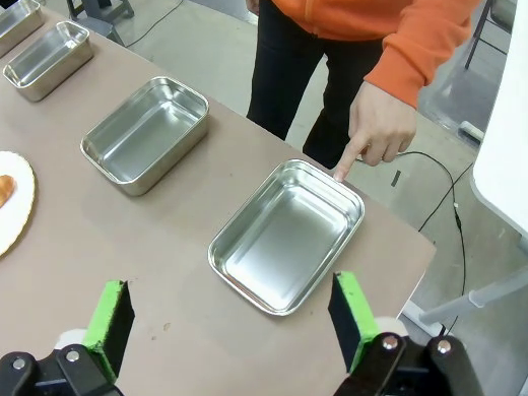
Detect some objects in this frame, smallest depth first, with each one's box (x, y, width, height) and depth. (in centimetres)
shallow metal tray: [208, 160, 157, 156], 47.4 cm
shallow metal tray: [81, 77, 127, 119], 59.3 cm
shallow metal tray: [3, 21, 90, 81], 72.2 cm
white power strip: [458, 121, 26, 22], 149.8 cm

